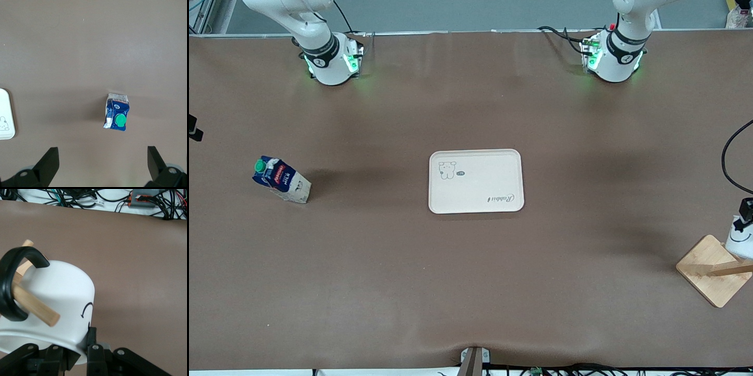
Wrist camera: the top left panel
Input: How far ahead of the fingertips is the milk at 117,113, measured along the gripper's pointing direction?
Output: about 25.9cm
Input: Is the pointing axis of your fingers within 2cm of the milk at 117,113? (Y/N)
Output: N
